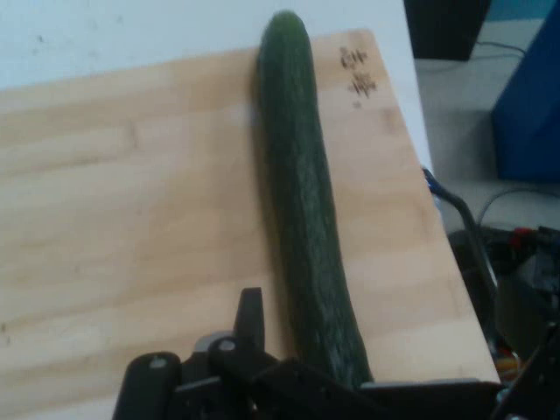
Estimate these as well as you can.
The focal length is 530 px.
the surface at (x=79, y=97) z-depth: 35 cm
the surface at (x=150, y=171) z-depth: 32 cm
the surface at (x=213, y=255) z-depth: 30 cm
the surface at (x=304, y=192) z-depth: 29 cm
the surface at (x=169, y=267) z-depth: 30 cm
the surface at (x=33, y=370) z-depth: 28 cm
